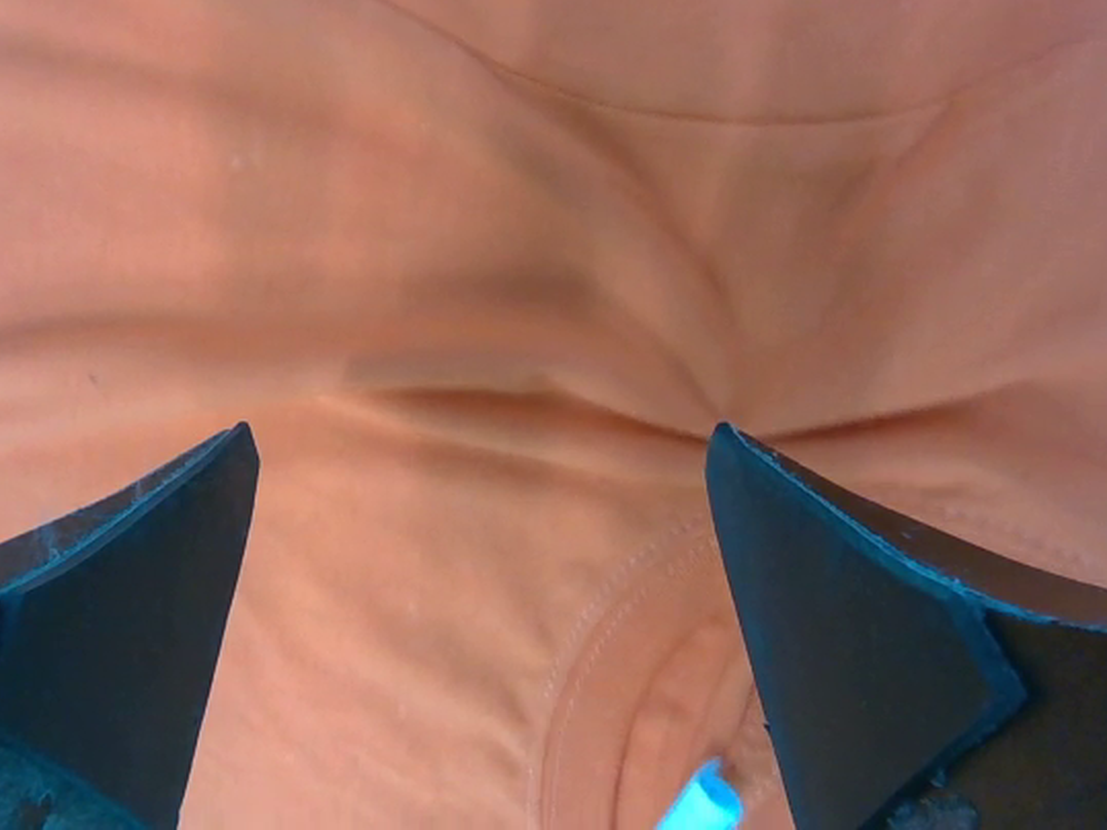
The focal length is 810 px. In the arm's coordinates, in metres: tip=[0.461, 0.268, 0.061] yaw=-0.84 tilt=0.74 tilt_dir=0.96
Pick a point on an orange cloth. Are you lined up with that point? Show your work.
Orange cloth: at (481, 171)
Going straight down, the gripper lands at: (517, 399)
Error right in the image ≈ -0.009 m
Error up in the image ≈ 0.053 m
Image right, in the arm's axes = (cos(yaw), sin(yaw)) = (cos(-0.84), sin(-0.84)) = (0.667, -0.745)
Image up, in the arm's axes = (-sin(yaw), cos(yaw)) = (0.745, 0.667)
Move = error right · image right + error up · image up = -0.009 · (0.667, -0.745) + 0.053 · (0.745, 0.667) = (0.033, 0.042) m
Goal = tip + move = (0.461, 0.268) + (0.033, 0.042) = (0.494, 0.310) m
Distance to move = √(0.033² + 0.042²) = 0.053 m
Lined up (within 0.02 m)? 0.053 ≥ 0.02, so no
